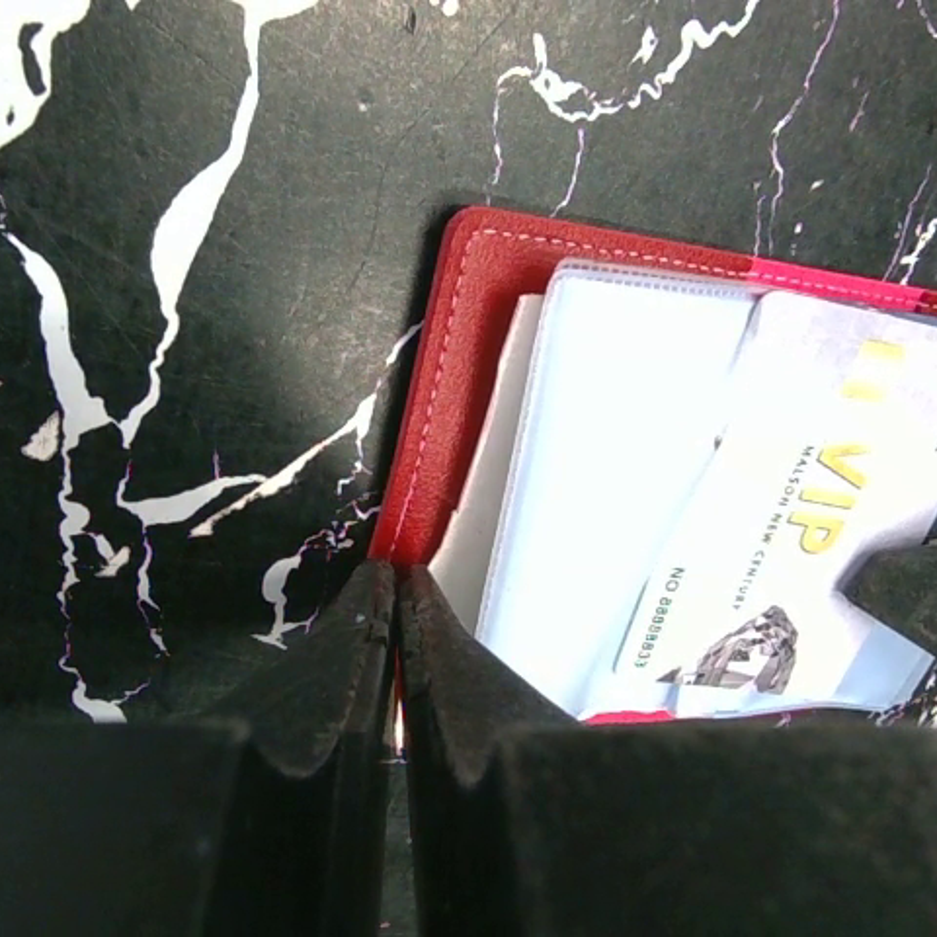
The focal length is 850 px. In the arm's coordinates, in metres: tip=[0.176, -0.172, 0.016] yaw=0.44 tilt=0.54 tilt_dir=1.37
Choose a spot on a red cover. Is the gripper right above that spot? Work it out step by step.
Red cover: at (504, 248)
Going straight down, the gripper lands at: (387, 567)
Error right in the image ≈ 0.018 m
Error up in the image ≈ 0.057 m
Image right, in the arm's axes = (cos(yaw), sin(yaw)) = (cos(0.44), sin(0.44)) = (0.905, 0.426)
Image up, in the arm's axes = (-sin(yaw), cos(yaw)) = (-0.426, 0.905)
Move = error right * image right + error up * image up = 0.018 * (0.905, 0.426) + 0.057 * (-0.426, 0.905) = (-0.008, 0.059) m
Goal = tip + move = (0.176, -0.172) + (-0.008, 0.059) = (0.168, -0.113) m
Distance to move = sqrt((-0.008)^2 + 0.059^2) = 0.060 m
Lined up (within 0.02 m)? 0.060 >= 0.02, so no
